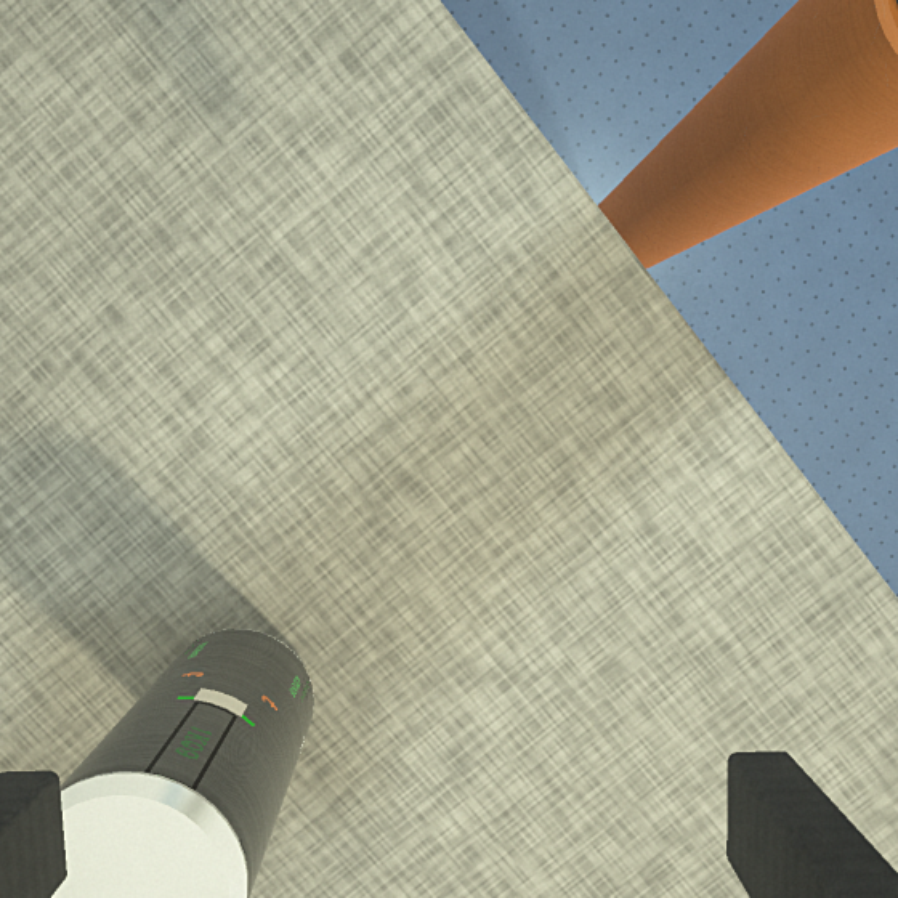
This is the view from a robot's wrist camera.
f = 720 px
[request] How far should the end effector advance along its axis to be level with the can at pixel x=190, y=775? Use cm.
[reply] about 9.6cm
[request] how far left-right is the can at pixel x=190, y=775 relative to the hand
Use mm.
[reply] left 66mm
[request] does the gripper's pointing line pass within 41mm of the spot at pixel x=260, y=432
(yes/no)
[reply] no
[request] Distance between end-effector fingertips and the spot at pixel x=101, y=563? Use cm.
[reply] about 25.2cm
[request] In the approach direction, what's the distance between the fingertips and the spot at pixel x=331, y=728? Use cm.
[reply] about 21.0cm
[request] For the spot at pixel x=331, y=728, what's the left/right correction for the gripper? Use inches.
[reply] left 1.8in
